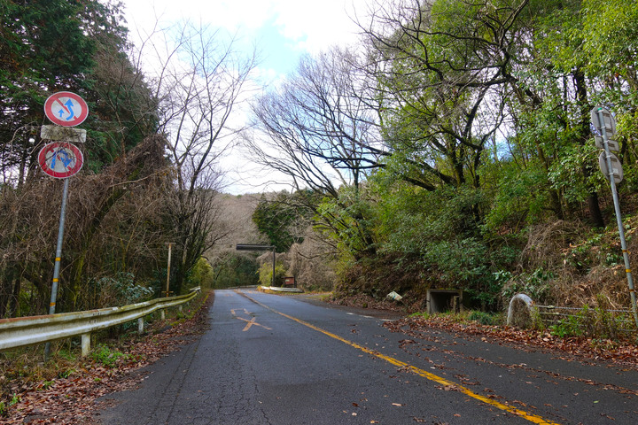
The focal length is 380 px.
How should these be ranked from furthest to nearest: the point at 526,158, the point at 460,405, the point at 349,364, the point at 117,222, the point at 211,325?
the point at 526,158 → the point at 211,325 → the point at 117,222 → the point at 349,364 → the point at 460,405

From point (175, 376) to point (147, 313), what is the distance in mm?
4785

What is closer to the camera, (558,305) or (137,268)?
(558,305)

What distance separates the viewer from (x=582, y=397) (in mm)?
3877

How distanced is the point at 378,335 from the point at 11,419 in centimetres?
629

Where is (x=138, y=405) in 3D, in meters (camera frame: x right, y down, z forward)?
(-1.90, 2.03, 3.96)

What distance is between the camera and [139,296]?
9.45 metres

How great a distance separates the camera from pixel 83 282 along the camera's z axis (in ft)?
24.0

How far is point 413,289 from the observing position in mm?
15867

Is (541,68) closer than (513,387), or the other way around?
(513,387)

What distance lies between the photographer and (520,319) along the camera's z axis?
8234 mm

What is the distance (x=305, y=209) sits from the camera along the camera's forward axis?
82.3 ft

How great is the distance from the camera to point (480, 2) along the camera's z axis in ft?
34.4

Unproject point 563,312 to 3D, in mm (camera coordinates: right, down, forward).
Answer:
(4773, 1966, 7352)

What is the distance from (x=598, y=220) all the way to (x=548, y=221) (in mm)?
1219

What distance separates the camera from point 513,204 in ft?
38.1

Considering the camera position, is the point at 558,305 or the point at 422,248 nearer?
the point at 558,305

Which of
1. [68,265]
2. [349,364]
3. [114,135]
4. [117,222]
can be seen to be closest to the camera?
[349,364]

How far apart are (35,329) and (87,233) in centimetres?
256

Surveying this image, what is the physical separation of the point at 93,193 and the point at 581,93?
11540 mm

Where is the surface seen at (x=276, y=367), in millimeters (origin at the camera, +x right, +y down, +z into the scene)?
(-606, 2241, 5418)

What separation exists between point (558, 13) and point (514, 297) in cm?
756

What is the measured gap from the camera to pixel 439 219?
1400 cm
